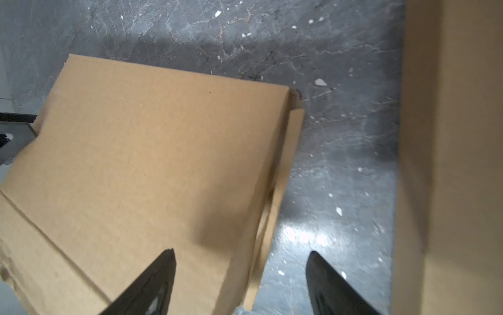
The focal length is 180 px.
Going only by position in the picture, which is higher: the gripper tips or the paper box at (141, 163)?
In the picture, the paper box at (141, 163) appears higher than the gripper tips.

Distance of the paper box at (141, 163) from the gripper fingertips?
Looks like 10.0 cm.

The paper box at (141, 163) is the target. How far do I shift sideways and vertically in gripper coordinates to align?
It's 7.6 cm left and 2.1 cm up in the gripper's frame.

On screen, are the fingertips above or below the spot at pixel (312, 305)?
In the image, the fingertips are above the spot at pixel (312, 305).

